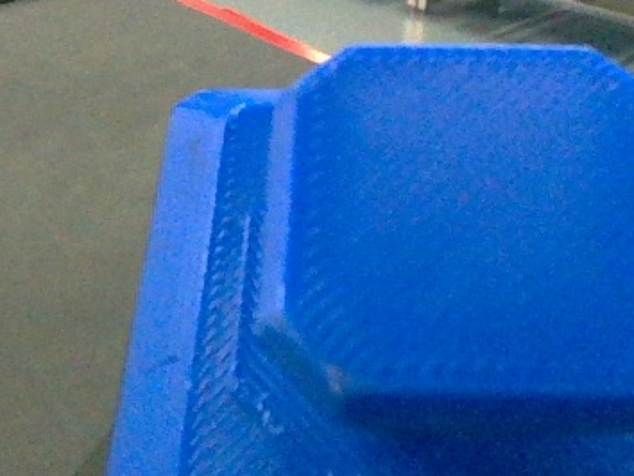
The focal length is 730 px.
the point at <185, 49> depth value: 78.0 centimetres
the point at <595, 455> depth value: 6.3 centimetres
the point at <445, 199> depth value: 6.6 centimetres
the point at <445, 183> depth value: 6.7 centimetres
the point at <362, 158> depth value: 6.7 centimetres
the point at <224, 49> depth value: 78.4 centimetres
